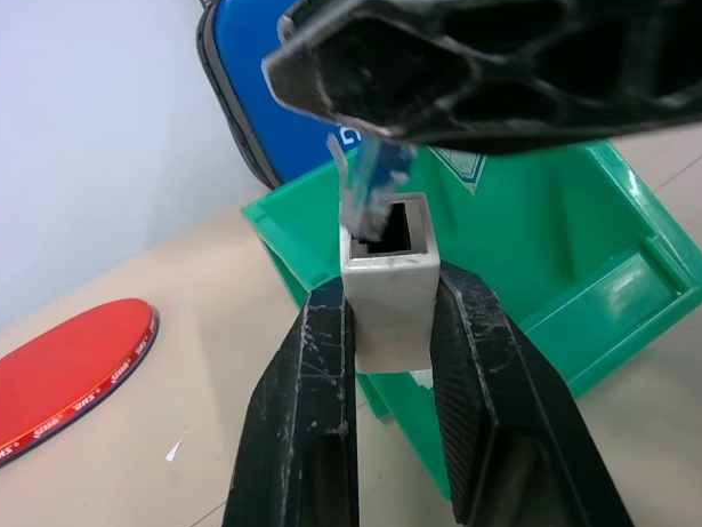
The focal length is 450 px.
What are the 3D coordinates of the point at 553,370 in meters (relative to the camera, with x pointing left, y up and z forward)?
(-0.028, -0.015, 0.063)

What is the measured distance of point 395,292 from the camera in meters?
0.08

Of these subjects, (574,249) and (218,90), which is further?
(218,90)

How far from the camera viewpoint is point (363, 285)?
0.262 feet

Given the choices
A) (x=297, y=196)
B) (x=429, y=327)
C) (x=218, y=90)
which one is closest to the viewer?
(x=429, y=327)

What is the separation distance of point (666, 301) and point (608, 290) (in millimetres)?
17

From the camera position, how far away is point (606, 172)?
0.516ft

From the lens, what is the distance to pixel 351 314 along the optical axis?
7.9 cm

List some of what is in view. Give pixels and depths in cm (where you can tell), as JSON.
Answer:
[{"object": "white coupler", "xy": [392, 285], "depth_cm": 8.0}, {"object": "blue cable", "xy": [371, 190]}, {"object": "bin", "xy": [577, 260], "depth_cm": 18.7}]

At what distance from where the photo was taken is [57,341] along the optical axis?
399mm

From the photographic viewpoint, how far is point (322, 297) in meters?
0.08

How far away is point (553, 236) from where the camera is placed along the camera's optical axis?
194 millimetres

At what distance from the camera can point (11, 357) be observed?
16.06 inches

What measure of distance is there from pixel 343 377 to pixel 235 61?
348 millimetres

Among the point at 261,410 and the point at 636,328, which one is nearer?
the point at 261,410

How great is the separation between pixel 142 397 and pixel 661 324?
29.0 centimetres

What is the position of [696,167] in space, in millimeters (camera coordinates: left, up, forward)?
(-209, 58, 271)

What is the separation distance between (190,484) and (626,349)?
0.19m
